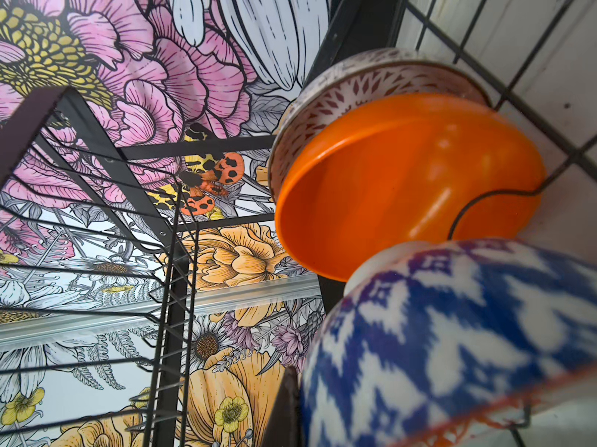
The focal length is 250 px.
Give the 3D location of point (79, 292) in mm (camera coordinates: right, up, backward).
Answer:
(-441, -132, -515)

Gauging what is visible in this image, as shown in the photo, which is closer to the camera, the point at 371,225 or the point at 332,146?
the point at 332,146

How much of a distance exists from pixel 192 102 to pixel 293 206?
0.20m

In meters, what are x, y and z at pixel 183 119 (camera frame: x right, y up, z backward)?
(-0.121, 0.101, -0.274)

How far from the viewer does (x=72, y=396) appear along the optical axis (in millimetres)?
515

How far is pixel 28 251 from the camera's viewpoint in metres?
0.40

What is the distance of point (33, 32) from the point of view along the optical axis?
8.03 inches

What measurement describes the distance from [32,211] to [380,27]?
0.45 meters

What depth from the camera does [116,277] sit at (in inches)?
19.51

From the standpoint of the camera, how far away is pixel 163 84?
0.24m

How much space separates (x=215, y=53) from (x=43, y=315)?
0.68 m

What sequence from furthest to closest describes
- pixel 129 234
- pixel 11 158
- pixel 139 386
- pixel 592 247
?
pixel 139 386
pixel 129 234
pixel 11 158
pixel 592 247

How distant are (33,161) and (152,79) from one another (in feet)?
0.56

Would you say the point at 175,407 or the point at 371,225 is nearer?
the point at 371,225

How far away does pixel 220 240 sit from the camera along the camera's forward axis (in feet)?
1.50

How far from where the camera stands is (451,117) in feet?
0.27

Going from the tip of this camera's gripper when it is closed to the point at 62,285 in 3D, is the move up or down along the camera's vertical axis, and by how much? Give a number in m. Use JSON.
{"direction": "down", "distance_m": 0.054}

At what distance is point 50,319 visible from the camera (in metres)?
0.56

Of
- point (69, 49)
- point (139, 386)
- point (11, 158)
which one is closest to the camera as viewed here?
point (11, 158)

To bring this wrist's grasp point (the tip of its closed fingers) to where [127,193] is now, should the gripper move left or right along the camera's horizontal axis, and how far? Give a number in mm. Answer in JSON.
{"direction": "left", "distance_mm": 153}

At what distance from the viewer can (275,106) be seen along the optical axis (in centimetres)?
27.8

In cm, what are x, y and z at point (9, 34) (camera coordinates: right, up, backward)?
(-21.4, 13.2, -20.3)

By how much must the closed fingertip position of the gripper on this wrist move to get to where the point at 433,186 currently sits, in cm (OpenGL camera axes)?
(7.0, 7.4, -4.1)

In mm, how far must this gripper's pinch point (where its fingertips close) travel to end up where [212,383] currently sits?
548

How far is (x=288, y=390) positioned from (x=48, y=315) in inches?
29.73

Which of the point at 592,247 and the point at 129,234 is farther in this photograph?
the point at 129,234

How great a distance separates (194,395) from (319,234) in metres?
0.55
